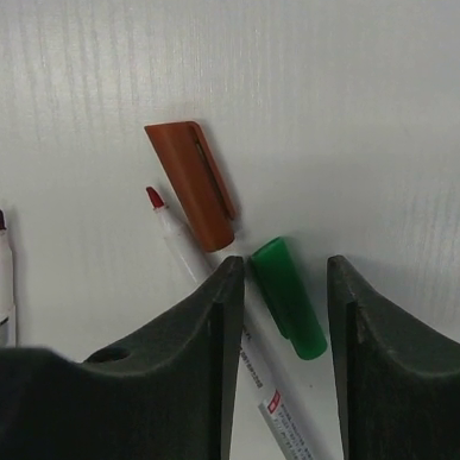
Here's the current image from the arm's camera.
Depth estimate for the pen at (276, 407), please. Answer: 16.2 centimetres from the camera.
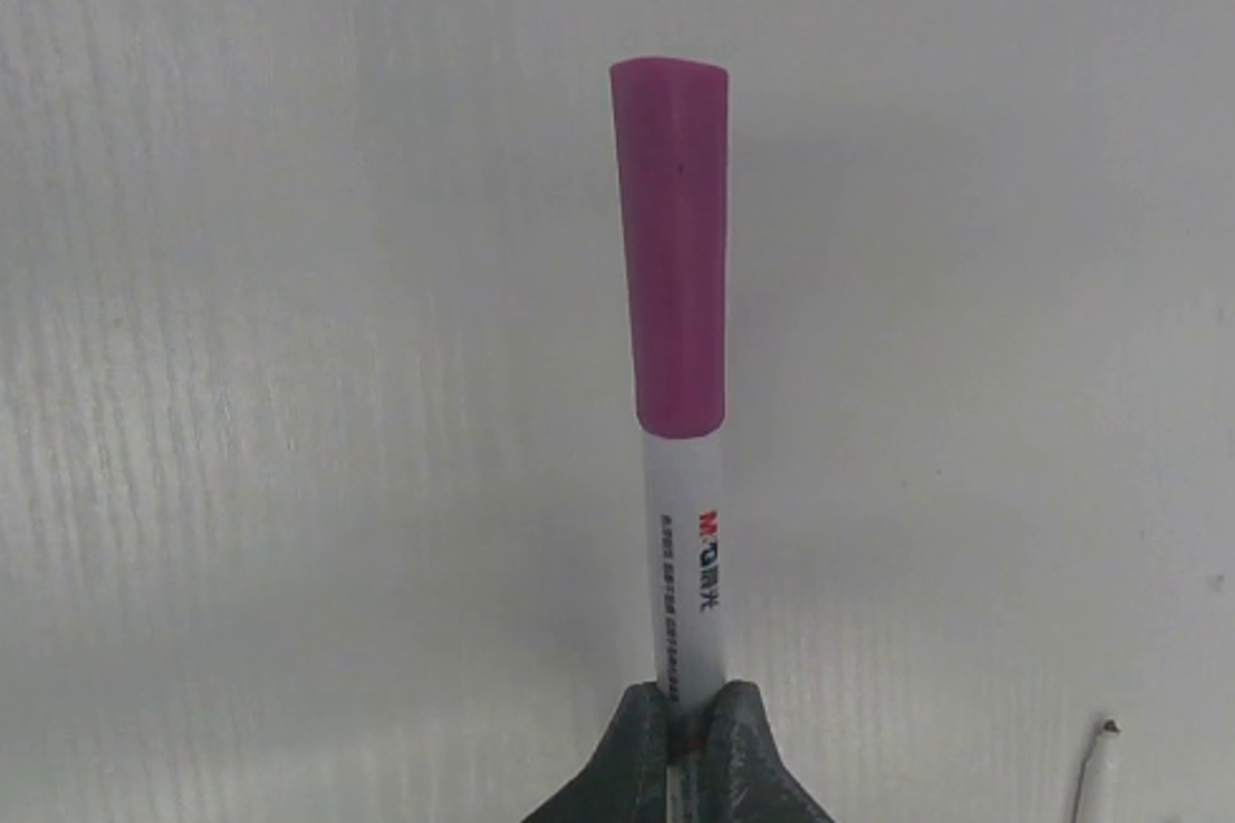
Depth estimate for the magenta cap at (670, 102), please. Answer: 9.6 centimetres from the camera.
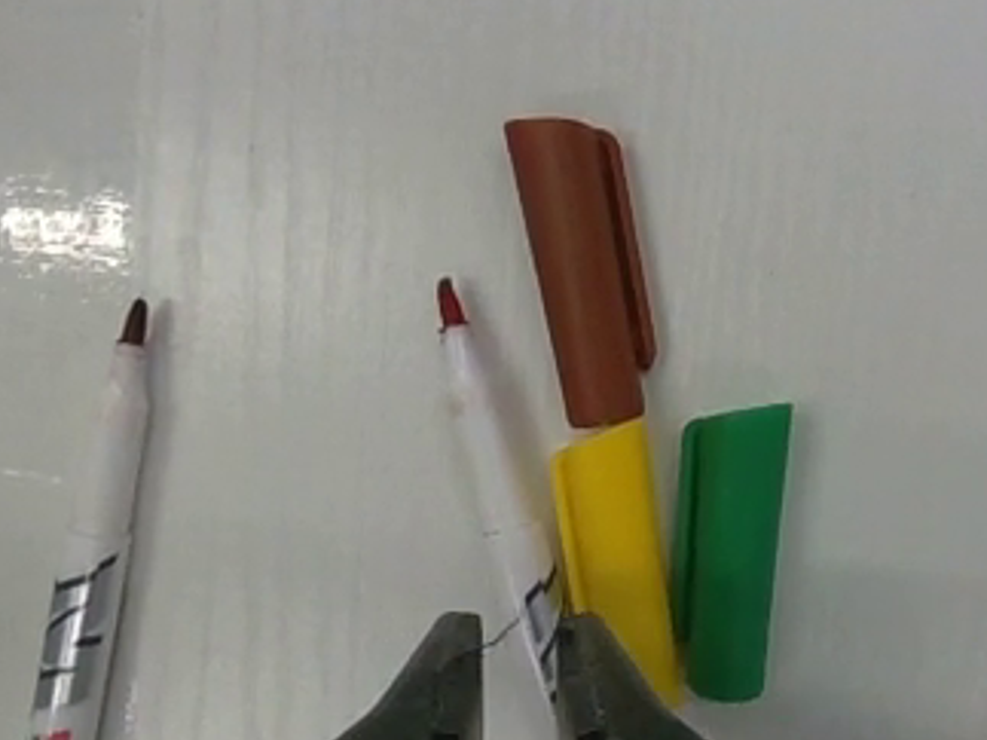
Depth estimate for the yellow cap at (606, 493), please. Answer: 16.5 centimetres from the camera.
